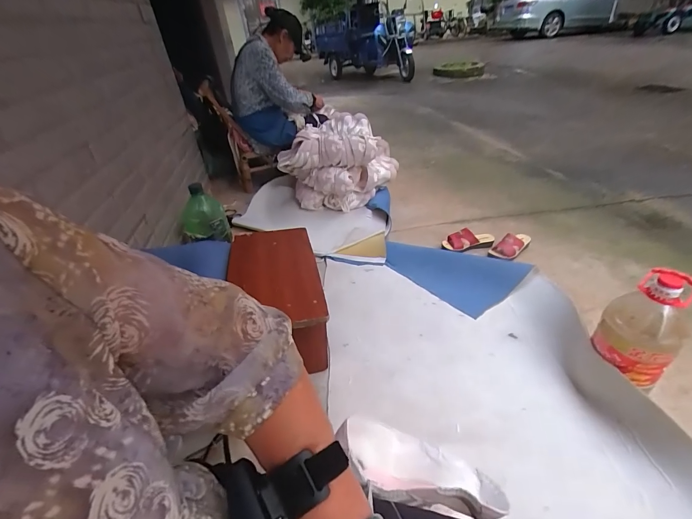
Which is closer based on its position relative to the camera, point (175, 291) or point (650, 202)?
point (175, 291)

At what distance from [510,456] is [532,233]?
106.8cm

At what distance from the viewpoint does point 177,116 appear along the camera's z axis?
1413 mm

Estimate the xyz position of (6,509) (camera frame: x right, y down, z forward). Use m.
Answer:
(-0.134, 0.099, 0.136)

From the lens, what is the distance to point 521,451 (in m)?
0.763

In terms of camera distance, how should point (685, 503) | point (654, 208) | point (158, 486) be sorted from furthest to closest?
1. point (654, 208)
2. point (685, 503)
3. point (158, 486)

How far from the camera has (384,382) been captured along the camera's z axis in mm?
921

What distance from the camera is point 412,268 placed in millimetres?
1371

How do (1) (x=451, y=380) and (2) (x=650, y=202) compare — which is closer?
(1) (x=451, y=380)

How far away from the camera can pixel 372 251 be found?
55.96 inches

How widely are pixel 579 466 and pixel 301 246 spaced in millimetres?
854

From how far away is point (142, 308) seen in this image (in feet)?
0.730

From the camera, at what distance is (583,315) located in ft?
3.580

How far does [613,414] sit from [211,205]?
4.487ft

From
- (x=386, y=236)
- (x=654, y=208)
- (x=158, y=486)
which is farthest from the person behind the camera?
(x=654, y=208)

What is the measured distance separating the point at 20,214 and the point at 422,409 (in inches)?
33.58

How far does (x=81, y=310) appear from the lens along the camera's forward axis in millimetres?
190

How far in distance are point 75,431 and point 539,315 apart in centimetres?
113.2

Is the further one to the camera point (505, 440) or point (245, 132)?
point (245, 132)

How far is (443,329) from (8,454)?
1.031 metres

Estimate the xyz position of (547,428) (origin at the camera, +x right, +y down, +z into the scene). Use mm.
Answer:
(469, 392, 802)

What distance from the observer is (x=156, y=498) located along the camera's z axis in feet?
0.613

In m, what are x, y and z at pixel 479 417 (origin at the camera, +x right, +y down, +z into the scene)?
(0.316, 0.375, 0.817)
